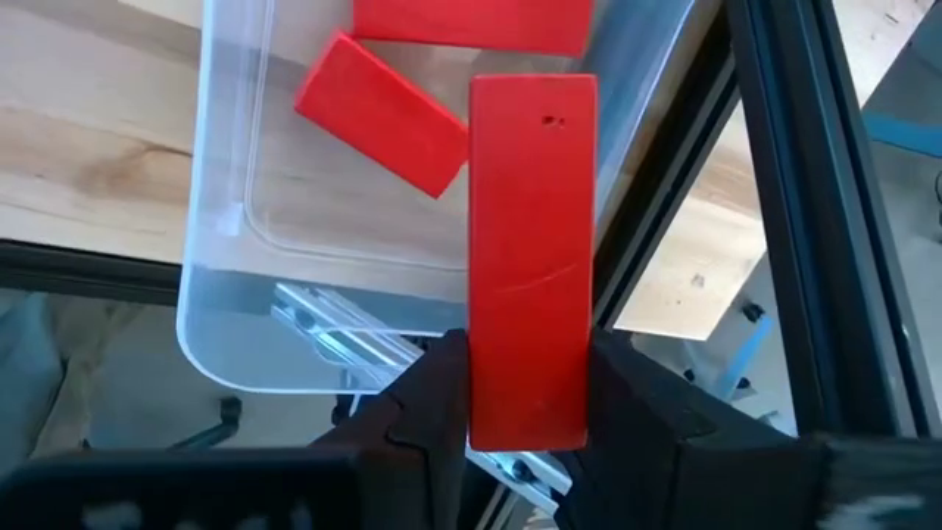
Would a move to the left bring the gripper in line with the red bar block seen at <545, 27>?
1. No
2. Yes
1.
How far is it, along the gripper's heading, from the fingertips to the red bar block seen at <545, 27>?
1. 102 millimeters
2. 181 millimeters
1.
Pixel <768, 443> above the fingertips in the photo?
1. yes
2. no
2.
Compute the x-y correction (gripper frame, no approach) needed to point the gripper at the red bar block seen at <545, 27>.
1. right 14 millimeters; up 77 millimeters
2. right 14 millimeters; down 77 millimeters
1.
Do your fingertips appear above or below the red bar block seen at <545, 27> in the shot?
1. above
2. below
2.
